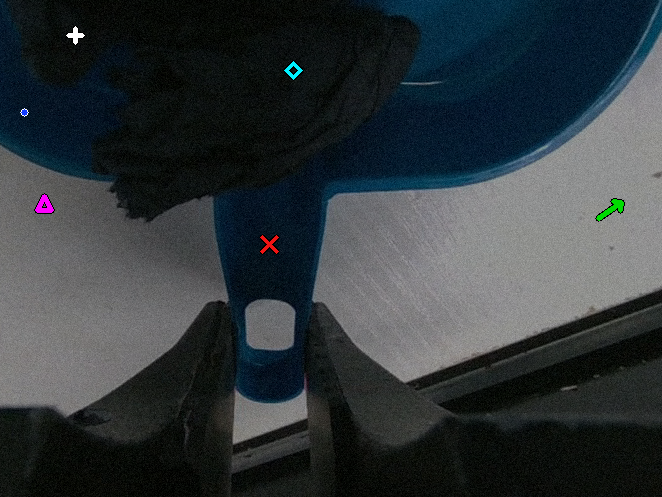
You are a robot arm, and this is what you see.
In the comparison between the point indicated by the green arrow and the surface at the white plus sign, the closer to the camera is the surface at the white plus sign.
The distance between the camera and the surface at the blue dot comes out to 8.9 cm.
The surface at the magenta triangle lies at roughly 13.9 cm from the camera.
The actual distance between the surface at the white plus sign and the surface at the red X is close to 5.3 cm.
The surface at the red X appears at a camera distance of 11.1 cm.
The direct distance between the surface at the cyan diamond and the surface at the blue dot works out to 4.8 cm.
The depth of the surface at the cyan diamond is 8.2 cm.
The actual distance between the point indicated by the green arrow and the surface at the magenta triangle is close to 15.1 cm.
